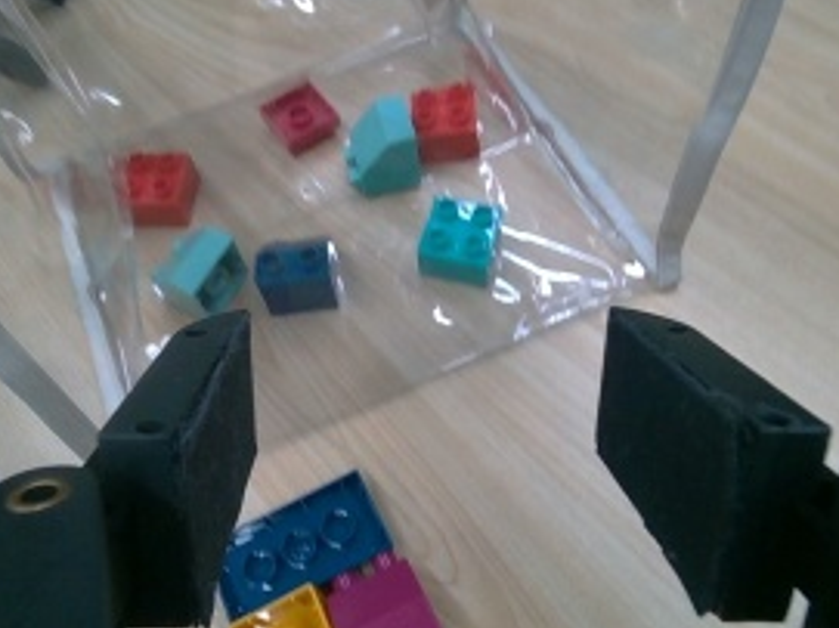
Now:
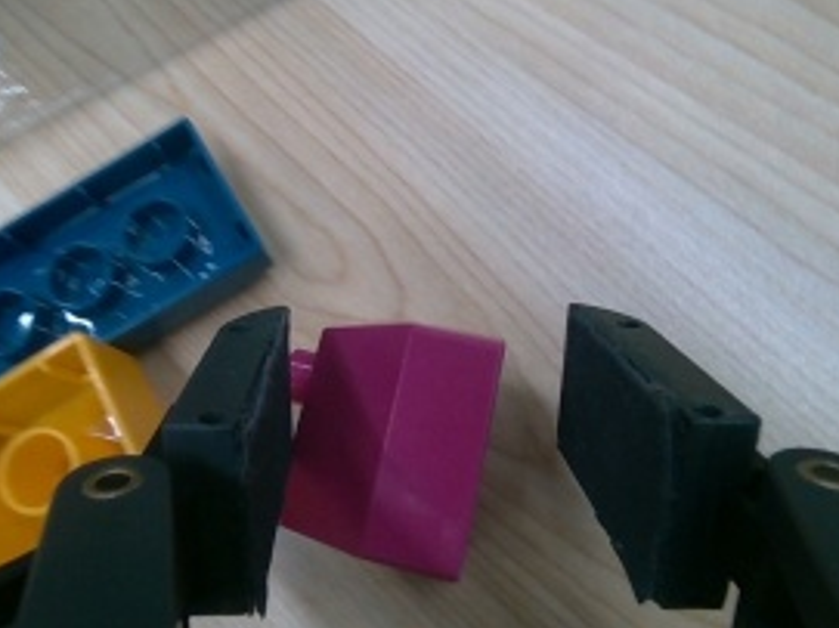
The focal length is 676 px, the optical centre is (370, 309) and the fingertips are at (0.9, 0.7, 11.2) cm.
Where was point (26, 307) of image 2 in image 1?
[271, 560]
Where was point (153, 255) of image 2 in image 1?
[336, 538]
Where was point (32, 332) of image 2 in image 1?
[275, 573]
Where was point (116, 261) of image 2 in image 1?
[317, 539]
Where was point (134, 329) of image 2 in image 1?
[328, 578]
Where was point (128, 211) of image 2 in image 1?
[323, 514]
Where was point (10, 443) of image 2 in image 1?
out of view
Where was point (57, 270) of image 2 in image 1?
[287, 540]
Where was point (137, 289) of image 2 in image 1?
[329, 554]
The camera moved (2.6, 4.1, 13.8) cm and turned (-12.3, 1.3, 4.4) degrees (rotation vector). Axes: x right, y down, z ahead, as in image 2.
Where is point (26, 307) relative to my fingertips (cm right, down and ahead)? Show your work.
Match in image 1: (271, 560)
Lens distortion: small
With the camera's turn undone = (271, 560) rotated by (12.3, -1.3, -4.4) degrees = (274, 412)
Disparity in x = 274 − 26 = 248 px
Pixels from centre = 274 − 370 = -96 px
Depth = (focal length × move right − pixels from centre × move ahead) ÷ disparity = (676 × 2.6 − (-96) × 13.8) ÷ 248 = (1757.6 − (-1324.8)) ÷ 248 = 3082.4 ÷ 248 = 12.4 cm
Right of the camera = (x − centre x) × depth ÷ focal length = (26 − 370) × 12.4 ÷ 676 = -6.3 cm
Down from the camera = (y − centre y) × depth ÷ focal length = (307 − 309) × 12.4 ÷ 676 = 0.0 cm
From the fingertips = (right, down, depth) − fingertips = (-6.3, 0.0, 12.4) − (0.9, 0.7, 11.2) = (-7.2, -0.7, 1.2) cm
Between the fingers? no
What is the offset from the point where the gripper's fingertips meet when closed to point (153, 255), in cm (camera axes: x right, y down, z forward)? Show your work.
Match in image 1: (336, 538)
Lens distortion: small
With the camera's turn undone = (336, 538) rotated by (12.3, -1.3, -4.4) degrees = (334, 388)
Disparity in x = 334 − 153 = 181 px
Pixels from centre = 334 − 370 = -36 px
Depth = (focal length × move right − pixels from centre × move ahead) ÷ disparity = (676 × 2.6 − (-36) × 13.8) ÷ 181 = (1757.6 − (-496.8)) ÷ 181 = 2254.4 ÷ 181 = 12.5 cm
Right of the camera = (x − centre x) × depth ÷ focal length = (153 − 370) × 12.5 ÷ 676 = -4.0 cm
Down from the camera = (y − centre y) × depth ÷ focal length = (255 − 309) × 12.5 ÷ 676 = -1.0 cm
From the fingertips = (right, down, depth) − fingertips = (-4.0, -1.0, 12.5) − (0.9, 0.7, 11.2) = (-4.9, -1.7, 1.3) cm
Between the fingers? no
